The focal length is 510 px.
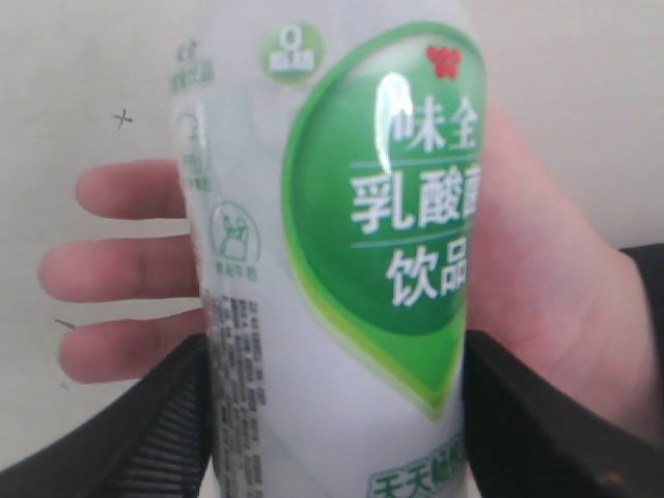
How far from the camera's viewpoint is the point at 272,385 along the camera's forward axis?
89 mm

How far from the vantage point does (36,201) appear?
260 millimetres

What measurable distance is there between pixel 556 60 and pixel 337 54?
0.477ft

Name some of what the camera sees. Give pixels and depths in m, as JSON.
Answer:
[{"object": "bottle", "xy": [342, 259], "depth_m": 0.083}]

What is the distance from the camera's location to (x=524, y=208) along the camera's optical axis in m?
0.12

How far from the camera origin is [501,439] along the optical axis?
0.09 m

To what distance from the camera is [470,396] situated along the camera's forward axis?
105mm

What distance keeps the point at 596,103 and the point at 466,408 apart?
0.14m

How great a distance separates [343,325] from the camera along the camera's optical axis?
85 millimetres

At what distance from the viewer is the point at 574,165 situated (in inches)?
7.62

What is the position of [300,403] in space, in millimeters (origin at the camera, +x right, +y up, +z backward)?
(-5, -30, -88)

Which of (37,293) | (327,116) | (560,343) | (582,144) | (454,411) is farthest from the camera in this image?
(37,293)

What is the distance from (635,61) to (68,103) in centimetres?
24.3

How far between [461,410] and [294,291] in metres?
0.05

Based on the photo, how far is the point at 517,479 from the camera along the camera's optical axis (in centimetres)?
8.5

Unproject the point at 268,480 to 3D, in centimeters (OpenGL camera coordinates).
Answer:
(-1.1, -4.5, -9.2)

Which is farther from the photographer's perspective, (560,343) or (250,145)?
(560,343)

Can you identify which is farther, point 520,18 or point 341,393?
point 520,18
